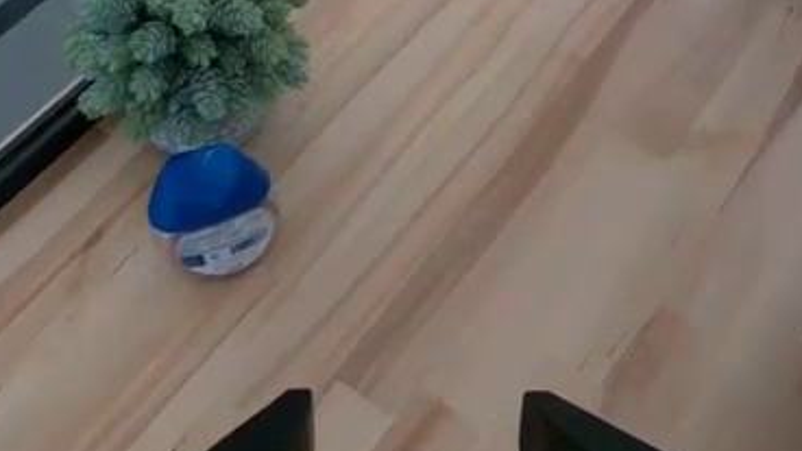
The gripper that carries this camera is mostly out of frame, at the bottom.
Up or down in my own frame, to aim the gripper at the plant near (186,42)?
Go up.
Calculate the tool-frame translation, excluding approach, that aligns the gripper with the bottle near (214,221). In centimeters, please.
Go 9.3 cm left and 3.3 cm down.
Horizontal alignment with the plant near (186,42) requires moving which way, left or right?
That's left.
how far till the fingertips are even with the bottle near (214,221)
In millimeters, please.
Roughly 286 mm ahead of the tips.
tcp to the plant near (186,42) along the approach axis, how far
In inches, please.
Looks like 12.5 in.
